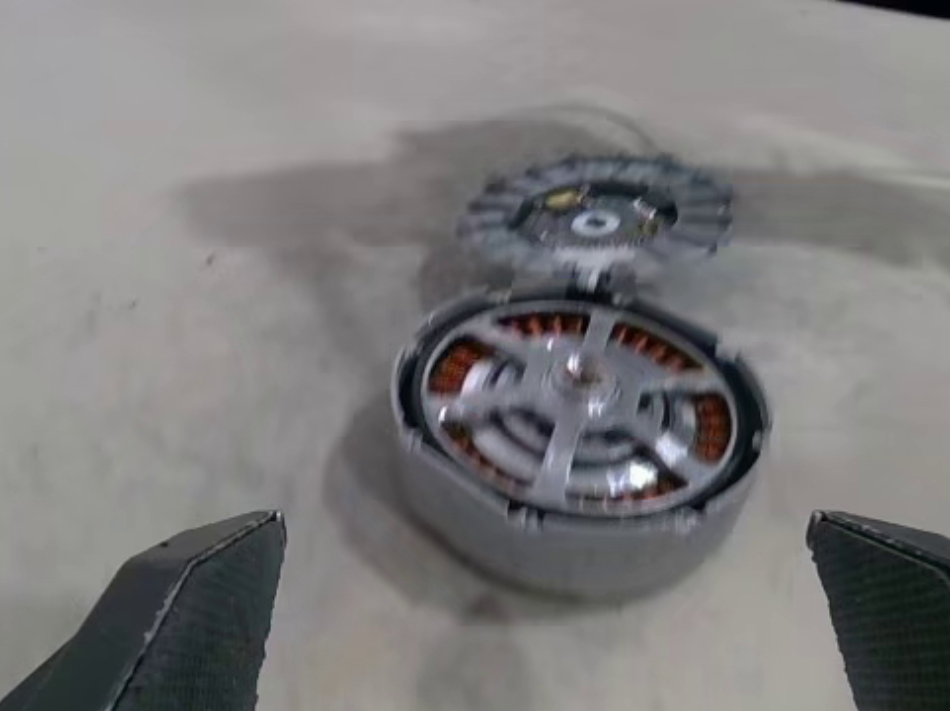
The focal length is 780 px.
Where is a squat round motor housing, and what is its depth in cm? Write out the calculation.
Pixel: (583, 429)
Opposite edges: (396, 412), (754, 470)
Size in pixels = sqrt((754 - 396)^2 + (470 - 412)^2) = 363 px
Physical size: about 9.0 cm
Distance = focal length * physical size / size in pixels = 780 * 9.0 / 363 = 19.3 cm
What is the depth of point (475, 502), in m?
0.18
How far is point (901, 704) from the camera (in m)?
0.08
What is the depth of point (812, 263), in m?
0.30
